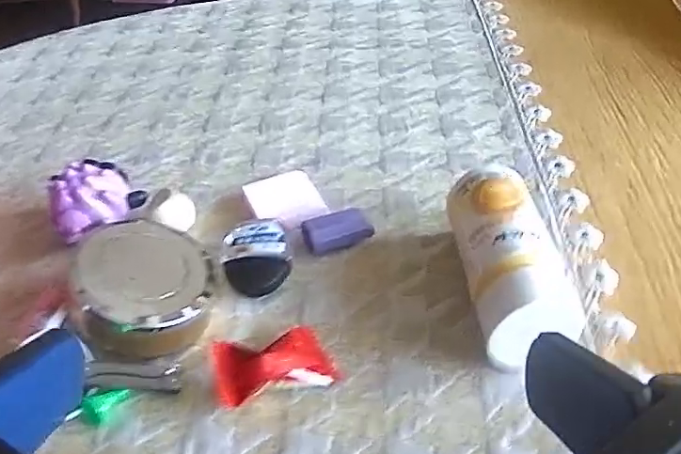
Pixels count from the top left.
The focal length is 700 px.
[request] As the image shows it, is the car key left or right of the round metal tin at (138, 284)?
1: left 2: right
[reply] 2
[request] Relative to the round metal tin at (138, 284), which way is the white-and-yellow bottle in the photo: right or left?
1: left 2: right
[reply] 2
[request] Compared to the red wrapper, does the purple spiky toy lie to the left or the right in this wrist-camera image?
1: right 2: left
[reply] 2
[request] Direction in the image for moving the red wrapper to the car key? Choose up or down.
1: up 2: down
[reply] 1
